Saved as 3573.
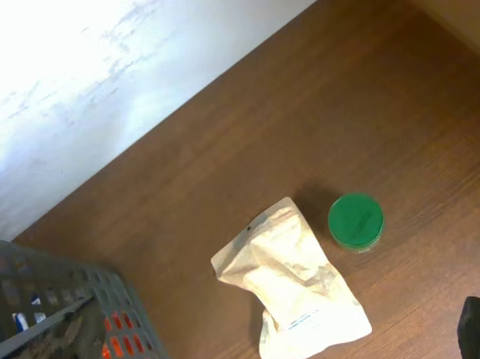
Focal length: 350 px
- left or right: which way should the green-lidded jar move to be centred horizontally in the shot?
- Left
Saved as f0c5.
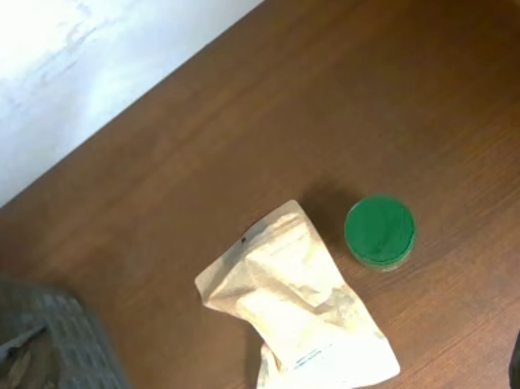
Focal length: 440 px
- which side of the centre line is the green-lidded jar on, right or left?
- Right
